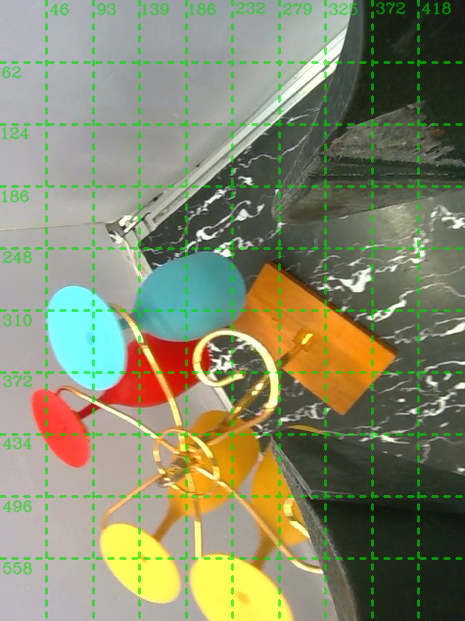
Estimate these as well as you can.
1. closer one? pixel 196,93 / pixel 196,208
Pixel 196,93
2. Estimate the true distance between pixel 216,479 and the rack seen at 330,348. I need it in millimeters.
300 mm
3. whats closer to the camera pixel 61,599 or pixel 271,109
Pixel 61,599
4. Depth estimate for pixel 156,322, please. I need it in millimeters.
311 mm
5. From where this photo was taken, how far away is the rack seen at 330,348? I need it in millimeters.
523 mm
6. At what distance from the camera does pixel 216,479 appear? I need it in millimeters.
269 mm
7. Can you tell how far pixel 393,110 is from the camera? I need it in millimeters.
67 mm
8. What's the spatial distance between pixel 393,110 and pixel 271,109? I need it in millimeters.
487 mm
